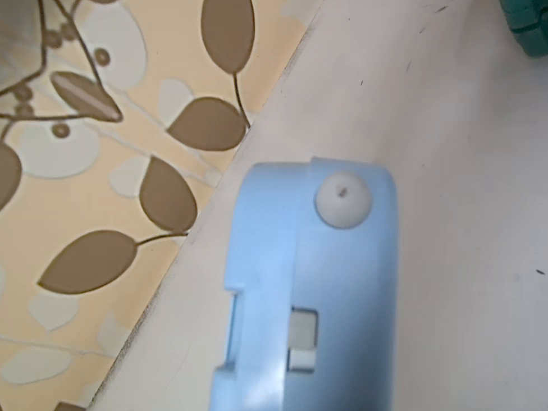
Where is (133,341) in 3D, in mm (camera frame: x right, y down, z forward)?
(-177, 164, 484)

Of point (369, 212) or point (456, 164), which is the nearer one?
point (369, 212)

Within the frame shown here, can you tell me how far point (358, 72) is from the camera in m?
0.358

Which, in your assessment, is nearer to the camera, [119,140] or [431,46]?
[431,46]

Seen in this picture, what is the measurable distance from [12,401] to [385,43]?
0.592 metres

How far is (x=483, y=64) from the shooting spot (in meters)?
0.251

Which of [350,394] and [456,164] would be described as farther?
[456,164]

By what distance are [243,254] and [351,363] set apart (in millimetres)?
32

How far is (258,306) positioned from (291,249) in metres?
0.014

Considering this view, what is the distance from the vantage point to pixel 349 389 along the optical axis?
0.253 ft

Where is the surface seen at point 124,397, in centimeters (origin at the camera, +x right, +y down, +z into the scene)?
(-17.2, 21.1, 44.0)

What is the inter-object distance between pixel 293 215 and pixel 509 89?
8.31 inches

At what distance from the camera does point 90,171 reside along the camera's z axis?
1.507 feet

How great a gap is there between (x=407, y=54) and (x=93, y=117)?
344 millimetres

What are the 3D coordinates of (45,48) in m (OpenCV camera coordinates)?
(-0.235, -0.151, 0.411)

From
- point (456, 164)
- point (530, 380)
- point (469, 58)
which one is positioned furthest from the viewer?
point (469, 58)

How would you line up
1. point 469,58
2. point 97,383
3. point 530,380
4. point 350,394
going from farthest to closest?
1. point 97,383
2. point 469,58
3. point 530,380
4. point 350,394

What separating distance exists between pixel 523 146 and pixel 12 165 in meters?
0.476

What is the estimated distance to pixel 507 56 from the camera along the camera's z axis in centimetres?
23.9

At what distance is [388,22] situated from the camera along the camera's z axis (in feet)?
1.175

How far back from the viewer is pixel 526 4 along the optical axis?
0.195m

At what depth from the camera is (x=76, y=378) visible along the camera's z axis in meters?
0.516

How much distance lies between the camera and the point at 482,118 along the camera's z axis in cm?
23.3
